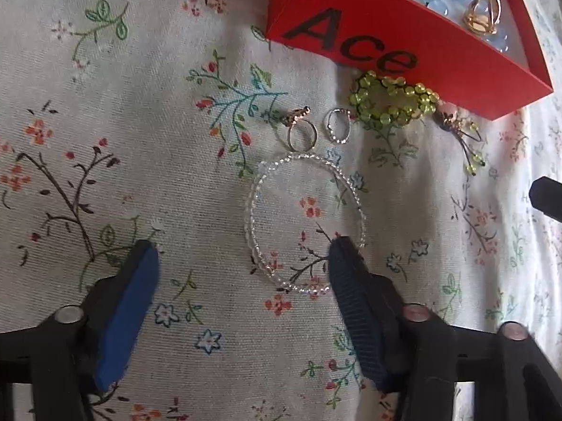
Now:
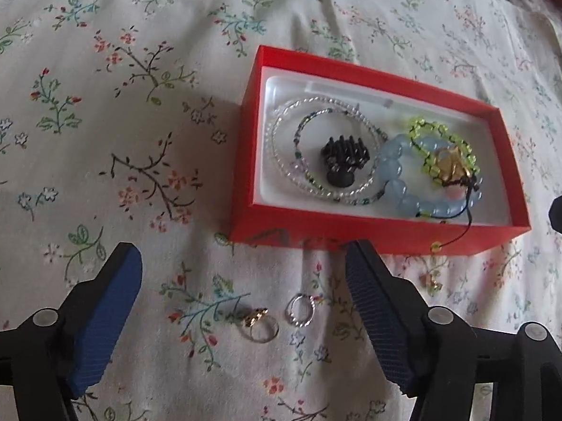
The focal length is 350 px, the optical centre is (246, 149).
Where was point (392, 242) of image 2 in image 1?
[432, 61]
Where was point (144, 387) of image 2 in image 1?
[159, 195]
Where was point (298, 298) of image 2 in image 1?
[335, 111]
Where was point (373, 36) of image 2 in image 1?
out of view
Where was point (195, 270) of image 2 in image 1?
[230, 58]
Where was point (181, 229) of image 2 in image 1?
[215, 16]
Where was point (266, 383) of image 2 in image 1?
[302, 203]
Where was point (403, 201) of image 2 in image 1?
hidden
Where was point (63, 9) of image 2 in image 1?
out of view
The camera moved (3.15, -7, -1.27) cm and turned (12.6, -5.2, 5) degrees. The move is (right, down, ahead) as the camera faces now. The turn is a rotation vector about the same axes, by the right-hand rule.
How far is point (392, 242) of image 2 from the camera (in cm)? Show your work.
Same point in image 1: (432, 61)
Lens distortion: too large to triangulate
Depth ≈ 17.3 cm
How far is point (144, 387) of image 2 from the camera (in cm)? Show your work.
Same point in image 1: (159, 195)
Lens distortion: too large to triangulate
Depth ≈ 13.8 cm
